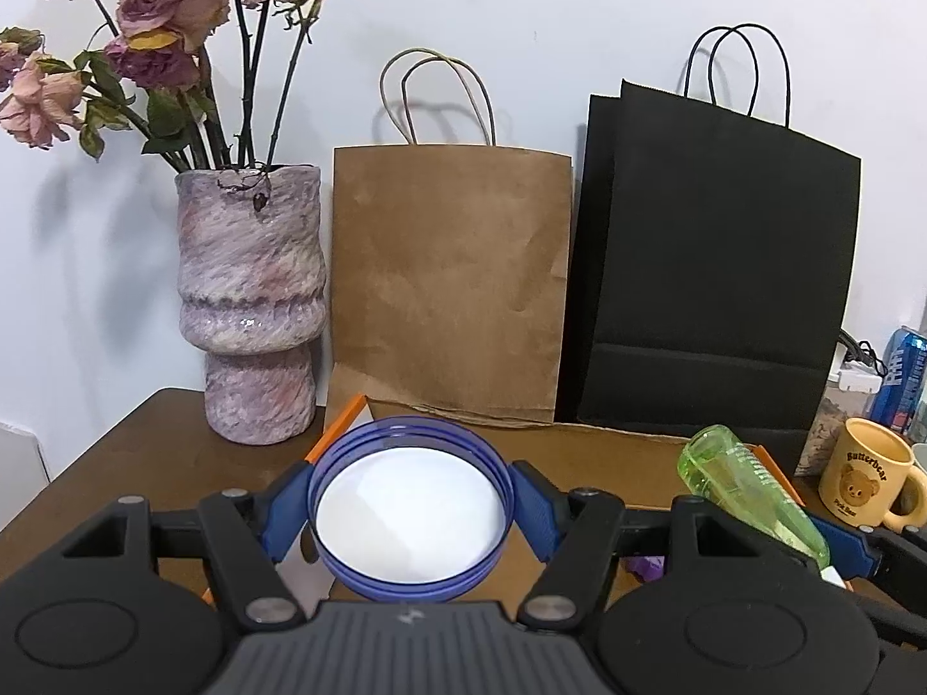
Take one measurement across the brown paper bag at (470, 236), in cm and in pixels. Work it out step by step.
Actual span ≈ 20.5 cm
Edges: (332, 233), (568, 239)
Span in the image = √((568 − 332)² + (239 − 233)²) = 236 px
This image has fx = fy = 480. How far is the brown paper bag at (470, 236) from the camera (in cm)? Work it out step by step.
Depth = focal length × actual span ÷ span in the image = 480 × 20.5 ÷ 236 = 41.7 cm
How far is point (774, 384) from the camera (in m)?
0.33
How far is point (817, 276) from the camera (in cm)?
29.5
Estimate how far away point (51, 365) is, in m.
0.57
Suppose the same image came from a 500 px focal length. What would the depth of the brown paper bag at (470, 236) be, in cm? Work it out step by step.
Depth = focal length × actual span ÷ span in the image = 500 × 20.5 ÷ 236 = 43.4 cm
